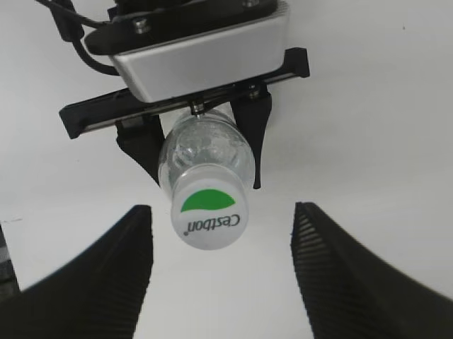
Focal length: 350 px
(1) What's the range from the camera to the white cap?
Solution: 13.8 centimeters
(2) What's the lateral misalignment of the white cap relative to the jaws?
Solution: left 0.6 centimeters
